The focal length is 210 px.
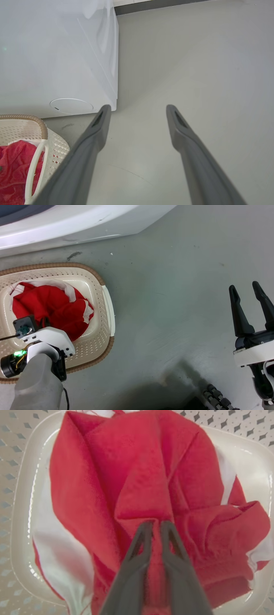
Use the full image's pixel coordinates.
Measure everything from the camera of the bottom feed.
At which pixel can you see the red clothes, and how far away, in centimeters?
[146, 460], 12.8 centimeters

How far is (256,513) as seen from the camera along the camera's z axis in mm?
165

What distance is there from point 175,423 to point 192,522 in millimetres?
69

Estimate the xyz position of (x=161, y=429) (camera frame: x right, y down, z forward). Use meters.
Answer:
(0.016, -0.055, 0.139)

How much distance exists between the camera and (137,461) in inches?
5.11

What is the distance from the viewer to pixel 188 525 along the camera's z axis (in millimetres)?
147

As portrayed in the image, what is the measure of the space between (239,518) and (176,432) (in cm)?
8.1

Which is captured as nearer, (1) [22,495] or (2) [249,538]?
(2) [249,538]

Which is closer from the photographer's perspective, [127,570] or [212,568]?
[127,570]

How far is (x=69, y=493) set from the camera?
0.14 metres

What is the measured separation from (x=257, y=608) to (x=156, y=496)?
0.17 m

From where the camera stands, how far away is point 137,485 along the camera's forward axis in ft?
0.41

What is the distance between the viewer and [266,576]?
0.20m

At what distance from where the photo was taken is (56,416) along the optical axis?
0.21 meters

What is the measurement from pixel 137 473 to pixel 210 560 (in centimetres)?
8.2

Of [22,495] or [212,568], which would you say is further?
[22,495]

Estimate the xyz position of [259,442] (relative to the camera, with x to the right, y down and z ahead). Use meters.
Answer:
(0.110, -0.064, 0.179)

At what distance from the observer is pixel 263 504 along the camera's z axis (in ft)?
0.65
